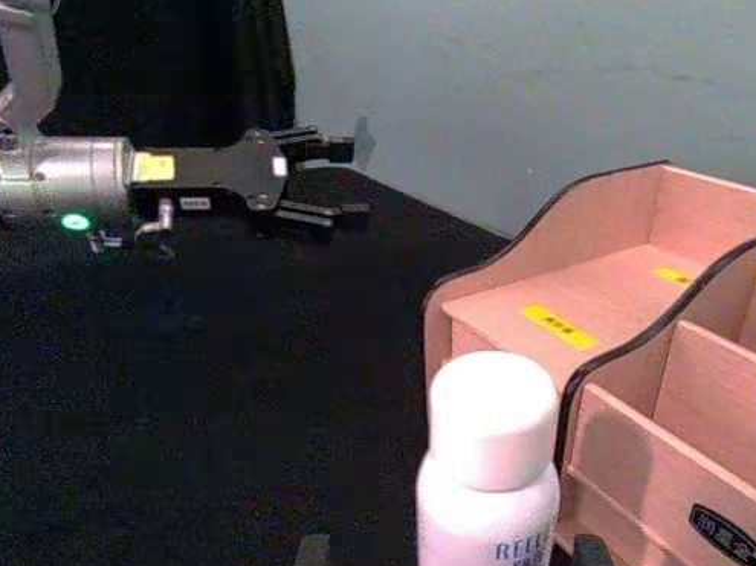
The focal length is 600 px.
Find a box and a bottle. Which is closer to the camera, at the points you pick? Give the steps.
Box: pixel (672, 409), depth ~ 29.4 cm
Bottle: pixel (489, 514), depth ~ 16.7 cm
Comparison: 16.7 < 29.4
Closer: bottle
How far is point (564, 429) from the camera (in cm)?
27.0
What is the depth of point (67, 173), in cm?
35.9
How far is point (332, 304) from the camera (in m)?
0.53
